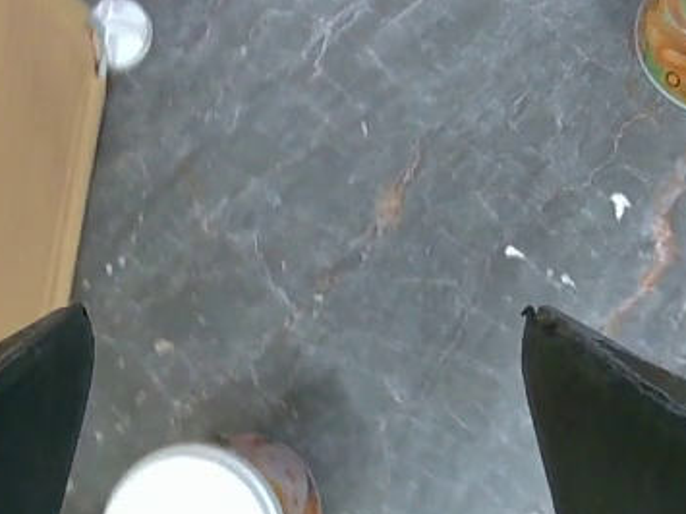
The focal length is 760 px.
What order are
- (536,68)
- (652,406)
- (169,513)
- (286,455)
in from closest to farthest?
(652,406) → (169,513) → (286,455) → (536,68)

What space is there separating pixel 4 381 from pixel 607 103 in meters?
0.281

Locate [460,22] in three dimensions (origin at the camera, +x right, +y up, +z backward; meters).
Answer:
(0.053, 0.106, -0.339)

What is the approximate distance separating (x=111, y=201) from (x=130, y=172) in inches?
0.66

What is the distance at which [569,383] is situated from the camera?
0.411 ft

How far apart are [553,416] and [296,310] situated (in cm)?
20.8

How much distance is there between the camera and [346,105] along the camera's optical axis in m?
0.343

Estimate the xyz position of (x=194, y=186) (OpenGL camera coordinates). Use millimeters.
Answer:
(-70, 33, -351)

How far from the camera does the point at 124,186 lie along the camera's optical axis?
357 mm

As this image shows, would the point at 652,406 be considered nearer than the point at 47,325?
Yes

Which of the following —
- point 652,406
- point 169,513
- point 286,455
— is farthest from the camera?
point 286,455

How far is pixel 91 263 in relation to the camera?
35.4 cm

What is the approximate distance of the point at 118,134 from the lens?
1.186ft

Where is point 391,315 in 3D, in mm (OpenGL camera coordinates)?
(20, -25, -325)

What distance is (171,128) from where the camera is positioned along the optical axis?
1.172 ft

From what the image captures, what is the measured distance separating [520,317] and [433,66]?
0.385ft

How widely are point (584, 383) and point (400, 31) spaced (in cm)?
25.7

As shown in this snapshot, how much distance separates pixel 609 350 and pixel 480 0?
0.836 feet

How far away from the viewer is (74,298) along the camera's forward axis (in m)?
0.353

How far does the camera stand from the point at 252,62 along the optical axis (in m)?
0.355

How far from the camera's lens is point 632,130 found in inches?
12.55

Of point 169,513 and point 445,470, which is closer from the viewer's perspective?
point 169,513

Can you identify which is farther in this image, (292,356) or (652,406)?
(292,356)
